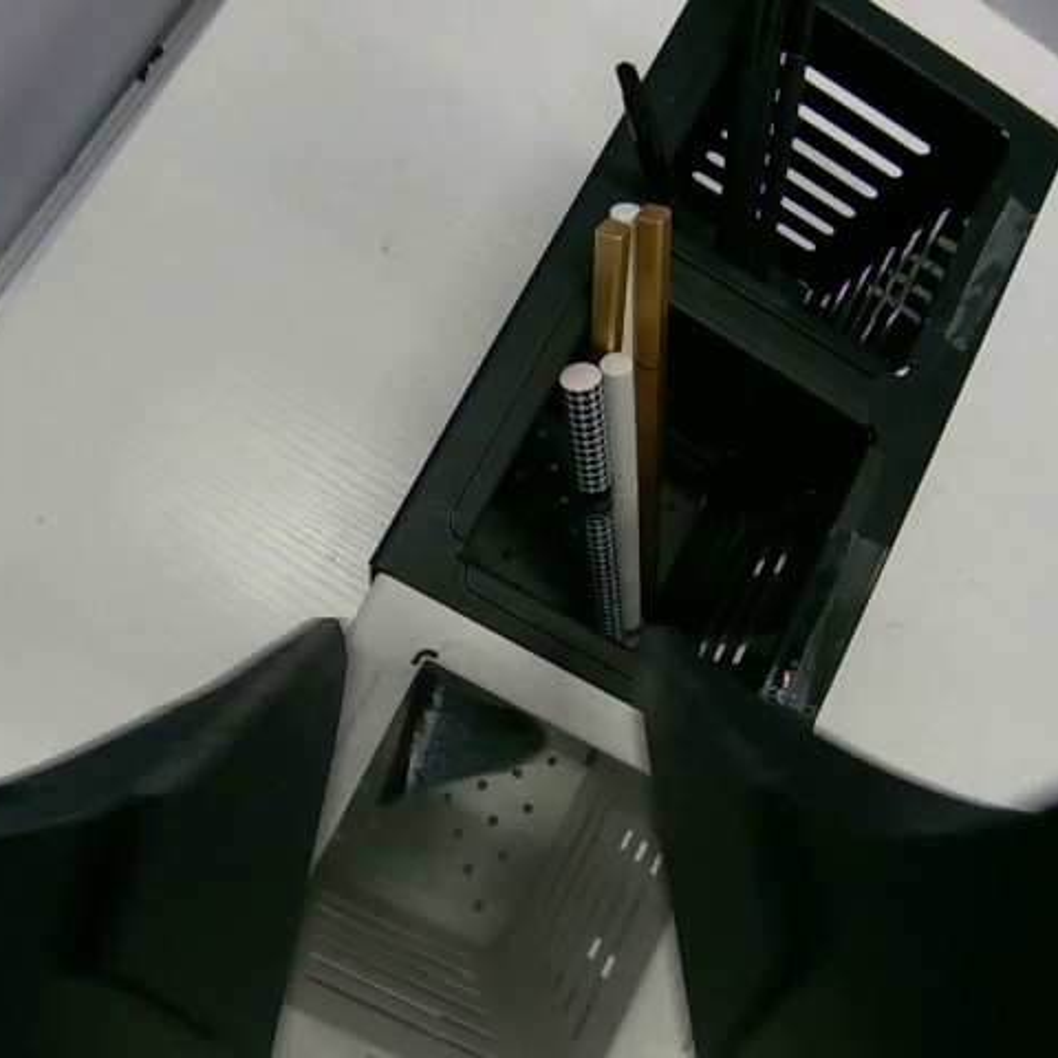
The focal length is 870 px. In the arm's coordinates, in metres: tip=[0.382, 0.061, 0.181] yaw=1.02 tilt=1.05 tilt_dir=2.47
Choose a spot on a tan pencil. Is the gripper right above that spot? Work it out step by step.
Tan pencil: at (653, 221)
Spot straight below the gripper: (465, 646)
Offset right in the image ≈ 0.034 m
Offset up in the image ≈ 0.086 m
Image right, in the arm's axes = (cos(yaw), sin(yaw)) = (cos(1.02), sin(1.02)) = (0.523, 0.852)
Image up, in the arm's axes = (-sin(yaw), cos(yaw)) = (-0.852, 0.523)
Move = offset right × image right + offset up × image up = 0.034 × (0.523, 0.852) + 0.086 × (-0.852, 0.523) = (-0.055, 0.074) m
Target = tip + move = (0.382, 0.061) + (-0.055, 0.074) = (0.327, 0.135) m
Distance to move = √((-0.055)² + 0.074²) = 0.092 m
Lined up (within 0.02 m)? 0.092 ≥ 0.02, so no
